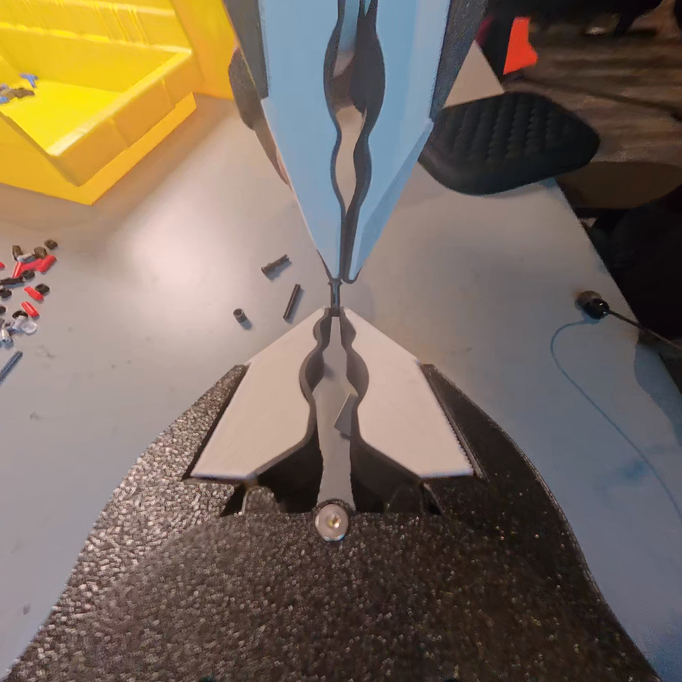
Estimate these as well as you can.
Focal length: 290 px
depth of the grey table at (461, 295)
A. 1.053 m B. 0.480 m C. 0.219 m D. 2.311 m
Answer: C.
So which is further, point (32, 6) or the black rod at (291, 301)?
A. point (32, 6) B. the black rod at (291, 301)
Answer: A.
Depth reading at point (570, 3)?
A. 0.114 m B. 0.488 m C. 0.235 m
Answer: C.
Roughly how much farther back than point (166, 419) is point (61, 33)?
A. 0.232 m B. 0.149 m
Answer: B.
